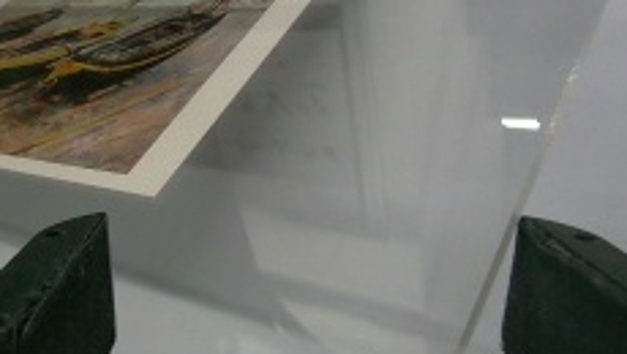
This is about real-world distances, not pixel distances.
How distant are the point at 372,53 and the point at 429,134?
1.64 inches

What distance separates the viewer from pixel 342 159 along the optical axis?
0.181m

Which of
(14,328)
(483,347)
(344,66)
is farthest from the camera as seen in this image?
(344,66)

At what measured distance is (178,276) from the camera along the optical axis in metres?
0.181

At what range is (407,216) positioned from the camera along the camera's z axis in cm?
16.3

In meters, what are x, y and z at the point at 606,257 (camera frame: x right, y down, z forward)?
(0.039, 0.011, 0.082)

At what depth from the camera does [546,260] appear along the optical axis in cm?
8.5

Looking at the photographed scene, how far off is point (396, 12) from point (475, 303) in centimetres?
10.7

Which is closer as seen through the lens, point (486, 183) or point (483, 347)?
point (483, 347)

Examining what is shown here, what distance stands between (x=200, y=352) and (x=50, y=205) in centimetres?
10.3

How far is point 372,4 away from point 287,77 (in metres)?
0.039

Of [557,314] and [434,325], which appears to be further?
[434,325]

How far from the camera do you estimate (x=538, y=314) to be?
3.43 inches

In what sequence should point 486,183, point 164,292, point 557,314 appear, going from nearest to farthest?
point 557,314, point 486,183, point 164,292

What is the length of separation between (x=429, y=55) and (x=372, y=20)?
2.9 cm

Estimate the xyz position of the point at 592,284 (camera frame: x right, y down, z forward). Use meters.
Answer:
(0.035, 0.014, 0.077)

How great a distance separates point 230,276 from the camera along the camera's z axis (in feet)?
0.570

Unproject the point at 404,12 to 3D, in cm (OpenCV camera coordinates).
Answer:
(3.0, -5.5, 20.5)

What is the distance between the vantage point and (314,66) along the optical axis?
0.208 m

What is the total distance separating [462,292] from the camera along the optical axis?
0.146m

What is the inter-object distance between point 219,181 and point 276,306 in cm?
5.3

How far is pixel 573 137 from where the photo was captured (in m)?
0.157

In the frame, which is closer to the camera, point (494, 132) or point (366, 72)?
point (494, 132)
